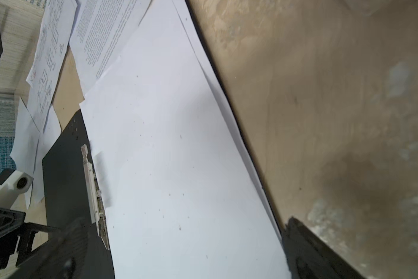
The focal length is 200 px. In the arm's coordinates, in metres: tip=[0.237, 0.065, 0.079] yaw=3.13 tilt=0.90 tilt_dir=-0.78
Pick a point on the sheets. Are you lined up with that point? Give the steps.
Sheets: pixel (176, 158)
Where the gripper would land, going straight down: (246, 201)
Error right in the image ≈ -0.067 m
Error up in the image ≈ 0.025 m
Image right, in the arm's axes = (cos(yaw), sin(yaw)) = (cos(3.13), sin(3.13)) = (-1.000, 0.012)
Image up, in the arm's axes = (-sin(yaw), cos(yaw)) = (-0.012, -1.000)
Move = error right × image right + error up × image up = -0.067 × (-1.000, 0.012) + 0.025 × (-0.012, -1.000) = (0.067, -0.026) m
New position = tip + move = (0.237, 0.065) + (0.067, -0.026) = (0.304, 0.039) m
Length of the move = √(0.067² + (-0.026)²) = 0.072 m
Lined up (within 0.02 m)? 0.072 ≥ 0.02, so no
